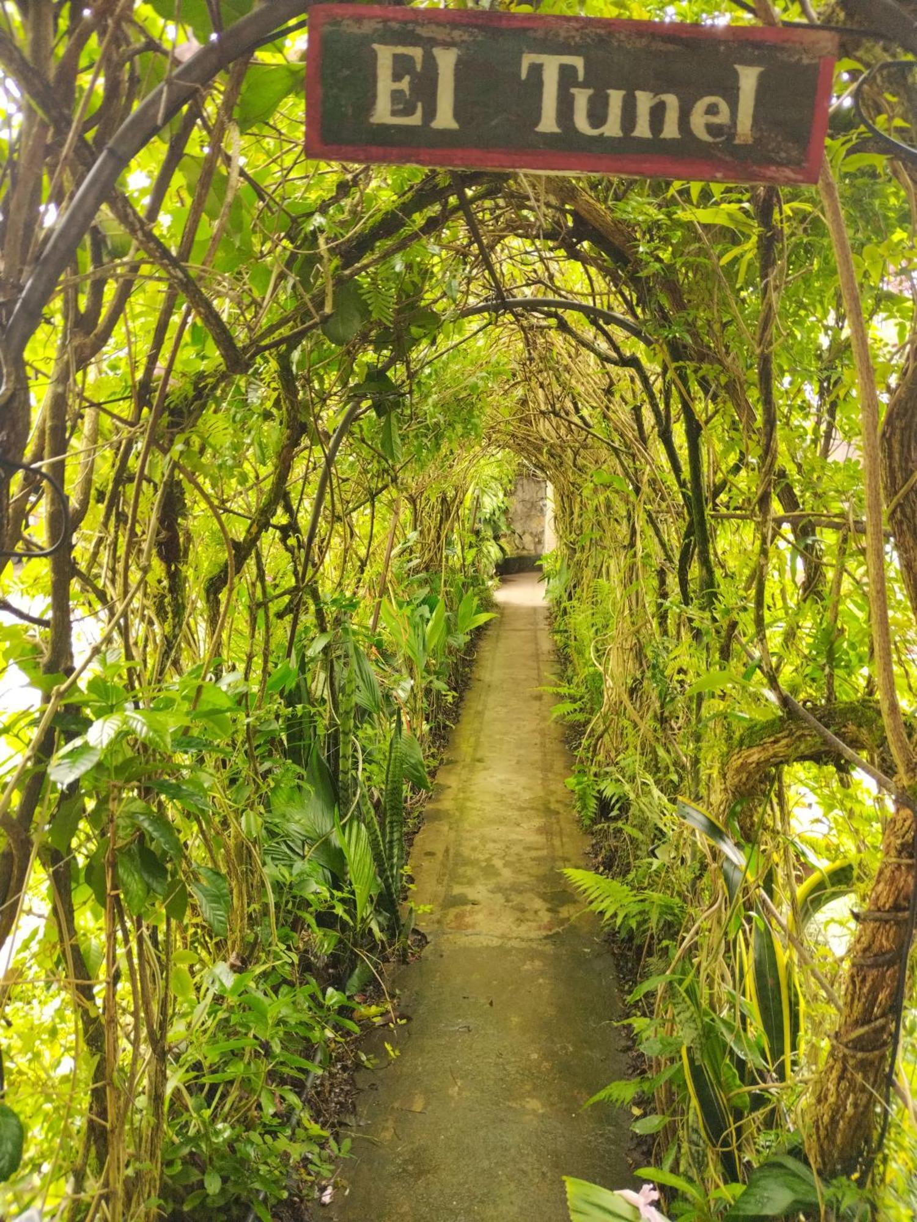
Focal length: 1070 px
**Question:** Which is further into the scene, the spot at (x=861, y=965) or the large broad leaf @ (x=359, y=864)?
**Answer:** the large broad leaf @ (x=359, y=864)

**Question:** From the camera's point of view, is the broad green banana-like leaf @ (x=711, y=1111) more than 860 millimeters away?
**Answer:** yes

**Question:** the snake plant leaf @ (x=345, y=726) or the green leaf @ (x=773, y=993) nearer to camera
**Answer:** the green leaf

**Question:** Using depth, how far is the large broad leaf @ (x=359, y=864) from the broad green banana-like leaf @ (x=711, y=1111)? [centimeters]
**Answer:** 114.5 centimeters

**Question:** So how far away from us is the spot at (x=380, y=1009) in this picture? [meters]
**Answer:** 2.932 meters

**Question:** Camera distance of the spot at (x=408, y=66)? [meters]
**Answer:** 1.268 meters

